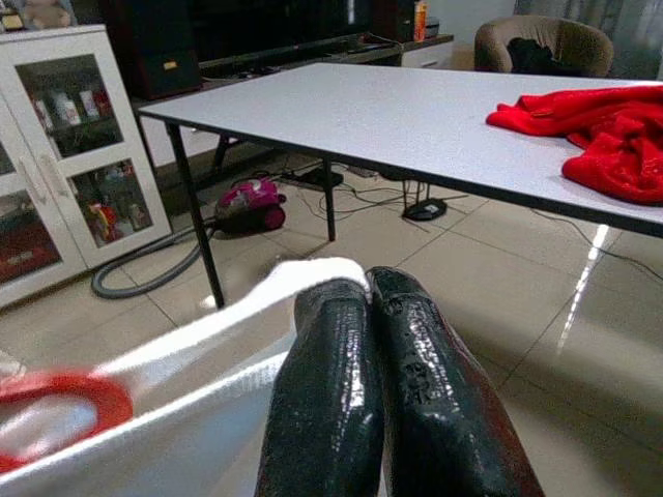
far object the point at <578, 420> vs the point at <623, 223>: The point at <578, 420>
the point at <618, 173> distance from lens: 478mm
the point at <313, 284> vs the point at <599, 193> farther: The point at <599, 193>
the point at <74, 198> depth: 1479mm
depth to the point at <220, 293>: 1312mm
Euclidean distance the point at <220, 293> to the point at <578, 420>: 1008mm
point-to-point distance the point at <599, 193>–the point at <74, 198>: 1579mm
